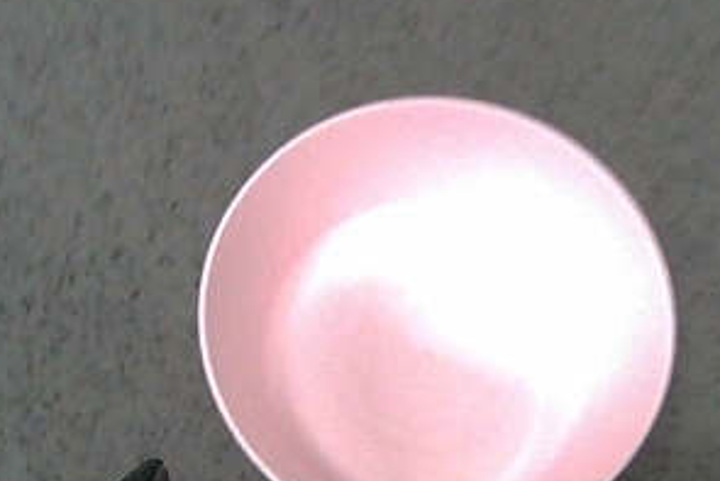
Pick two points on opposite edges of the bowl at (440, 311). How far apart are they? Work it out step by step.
True size ≈ 12.1 cm
Opposite edges: (198, 323), (674, 323)
Size in the image = 674 − 198 = 476 px
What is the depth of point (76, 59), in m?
0.313
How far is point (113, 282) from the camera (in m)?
0.286
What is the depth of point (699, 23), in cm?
35.5
